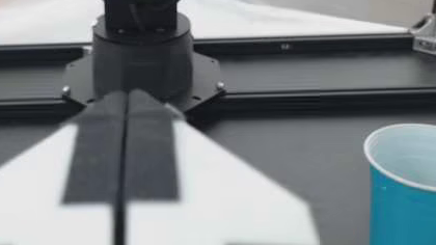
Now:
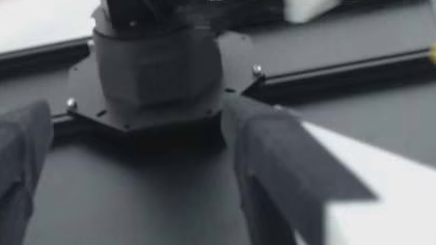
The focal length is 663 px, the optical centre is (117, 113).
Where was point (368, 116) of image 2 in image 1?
[301, 133]
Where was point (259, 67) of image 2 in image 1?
[221, 84]
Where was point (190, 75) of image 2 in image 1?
[166, 80]
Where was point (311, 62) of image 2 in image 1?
[265, 89]
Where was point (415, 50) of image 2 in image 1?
[347, 89]
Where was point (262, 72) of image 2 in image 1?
[223, 87]
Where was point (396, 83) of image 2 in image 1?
[328, 112]
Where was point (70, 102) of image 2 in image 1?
[65, 89]
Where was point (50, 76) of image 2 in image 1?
[47, 70]
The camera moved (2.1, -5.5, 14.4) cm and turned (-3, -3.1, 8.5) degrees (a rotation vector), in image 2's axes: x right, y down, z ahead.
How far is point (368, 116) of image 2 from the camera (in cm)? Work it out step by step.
In image 1: (301, 133)
Lens distortion: small
With the camera's turn undone = (301, 133) rotated by (3, 3.1, -8.5) degrees = (339, 68)
Disparity in y = 68 - 116 = -48 px
Pixels from centre = 68 - 113 = -45 px
Depth = (focal length * move down - pixels from centre * move ahead) / disparity = (663 * (-5.5) - (-45) * 14.4) / (-48) = (-3646.5 - (-648)) / (-48) = -2998.5 / (-48) = 62.5 cm
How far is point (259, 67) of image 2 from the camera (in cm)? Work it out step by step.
In image 1: (221, 84)
Lens distortion: small
With the camera's turn undone = (221, 84) rotated by (3, 3.1, -8.5) degrees = (250, 31)
Disparity in y = 31 - 67 = -36 px
Pixels from centre = 31 - 113 = -82 px
Depth = (focal length * move down - pixels from centre * move ahead) / disparity = (663 * (-5.5) - (-82) * 14.4) / (-36) = (-3646.5 - (-1180.8)) / (-36) = -2465.7 / (-36) = 68.5 cm
